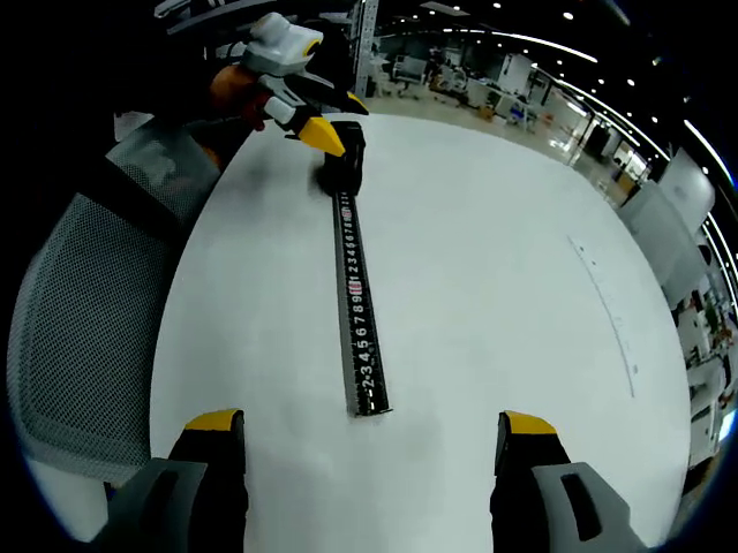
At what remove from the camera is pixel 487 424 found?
0.521ft

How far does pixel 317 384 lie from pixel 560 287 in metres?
0.29

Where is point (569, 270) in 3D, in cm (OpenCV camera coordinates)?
(27.1, -3.1, 25.6)

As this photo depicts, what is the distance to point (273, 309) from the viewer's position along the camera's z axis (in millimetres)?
191

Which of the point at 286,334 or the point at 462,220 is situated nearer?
the point at 286,334

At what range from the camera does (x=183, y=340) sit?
0.17 metres

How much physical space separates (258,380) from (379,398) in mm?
90

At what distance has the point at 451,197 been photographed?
0.29m

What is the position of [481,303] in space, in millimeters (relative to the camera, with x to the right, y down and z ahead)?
(102, 10, 214)

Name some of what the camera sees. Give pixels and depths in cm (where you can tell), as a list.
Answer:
- blade [355,300]: 18.8 cm
- case [347,156]

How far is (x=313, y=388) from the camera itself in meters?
0.16

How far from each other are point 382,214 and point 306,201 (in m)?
0.09

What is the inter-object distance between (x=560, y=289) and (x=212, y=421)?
34.9cm

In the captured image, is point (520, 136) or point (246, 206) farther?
point (520, 136)

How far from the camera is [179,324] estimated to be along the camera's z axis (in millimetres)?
171

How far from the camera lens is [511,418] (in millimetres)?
89

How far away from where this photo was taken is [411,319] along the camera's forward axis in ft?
0.65
